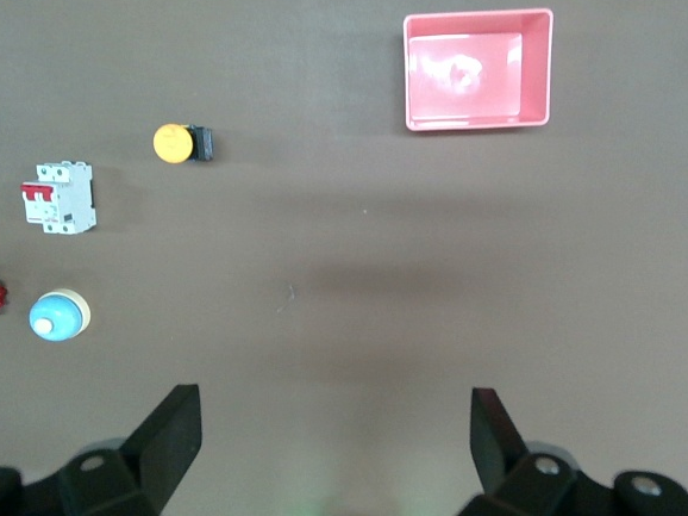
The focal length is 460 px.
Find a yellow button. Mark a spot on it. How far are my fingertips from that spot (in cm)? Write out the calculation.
Where the fingertips would meet: at (340, 399), depth ≈ 16.4 cm
Yellow button: at (173, 141), depth ≈ 46.4 cm
Ahead = object depth − fingertip depth = 46.4 − 16.4 = 30.0 cm
Right of the fingertips ≈ -18.9 cm
Down from the fingertips ≈ -15.1 cm
Distance = √(ahead² + right² + down²) = √(30.0² + (-18.9)² + (-15.1)²) = 38.5 cm
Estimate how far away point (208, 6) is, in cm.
50.5
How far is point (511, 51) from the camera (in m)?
0.512
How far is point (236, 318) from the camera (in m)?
0.592
